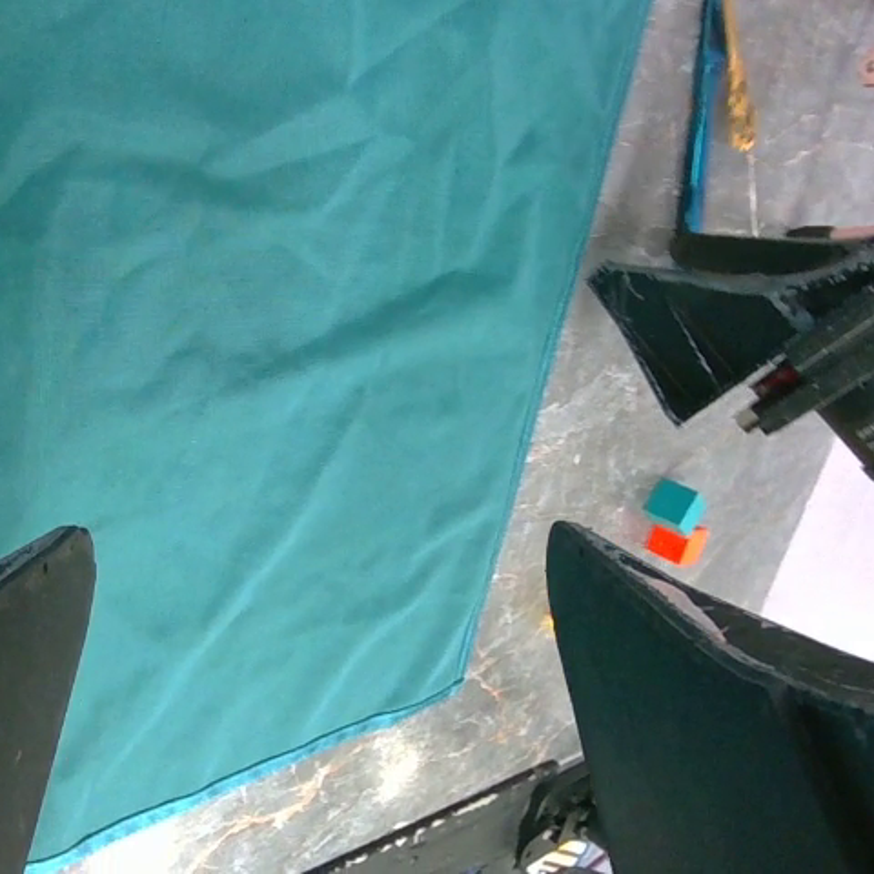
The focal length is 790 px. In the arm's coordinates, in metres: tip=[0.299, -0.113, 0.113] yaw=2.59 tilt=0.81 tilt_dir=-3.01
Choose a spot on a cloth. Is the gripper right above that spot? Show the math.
Cloth: at (15, 268)
Where the gripper would land: (85, 391)
Gap right in the picture ≈ -0.014 m
Gap up in the picture ≈ 0.037 m
Picture right, in the arm's axes = (cos(yaw), sin(yaw)) = (cos(2.59), sin(2.59)) = (-0.852, 0.524)
Picture up, in the arm's axes = (-sin(yaw), cos(yaw)) = (-0.524, -0.852)
Move = gap right · picture right + gap up · picture up = -0.014 · (-0.852, 0.524) + 0.037 · (-0.524, -0.852) = (-0.007, -0.039) m
Goal = tip + move = (0.299, -0.113) + (-0.007, -0.039) = (0.292, -0.152) m
Distance to move = √((-0.007)² + (-0.039)²) = 0.040 m
Lined up (within 0.02 m)? 0.040 ≥ 0.02, so no
